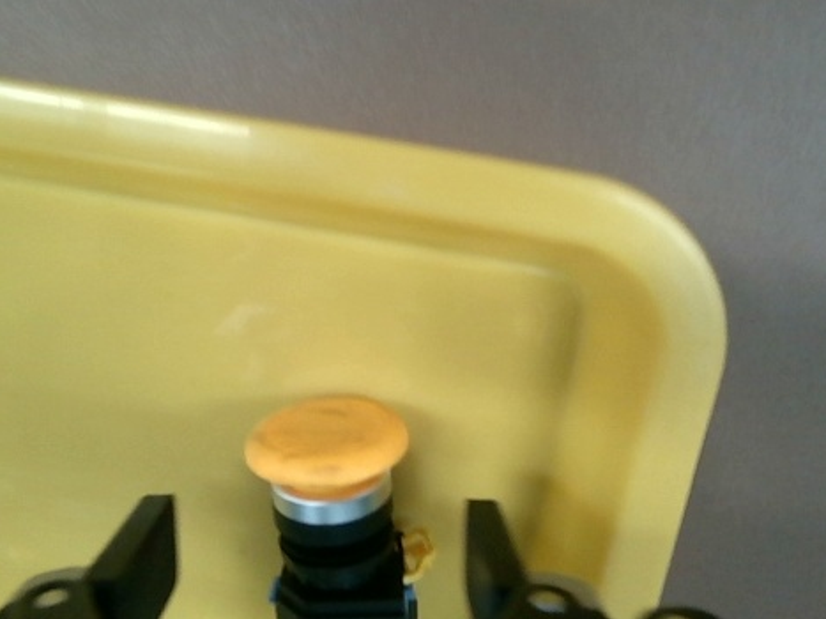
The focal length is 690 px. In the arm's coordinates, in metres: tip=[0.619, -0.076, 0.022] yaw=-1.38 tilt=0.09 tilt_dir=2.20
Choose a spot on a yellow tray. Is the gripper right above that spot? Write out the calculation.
Yellow tray: at (66, 289)
Spot straight below the gripper: (325, 531)
Error right in the image ≈ -0.072 m
Error up in the image ≈ 0.056 m
Image right, in the arm's axes = (cos(yaw), sin(yaw)) = (cos(-1.38), sin(-1.38)) = (0.190, -0.982)
Image up, in the arm's axes = (-sin(yaw), cos(yaw)) = (0.982, 0.190)
Move = error right × image right + error up × image up = -0.072 × (0.190, -0.982) + 0.056 × (0.982, 0.190) = (0.041, 0.081) m
New position = tip + move = (0.619, -0.076) + (0.041, 0.081) = (0.660, 0.005) m
Distance to move = √(0.041² + 0.081²) = 0.091 m
Lined up (within 0.02 m)? 0.091 ≥ 0.02, so no
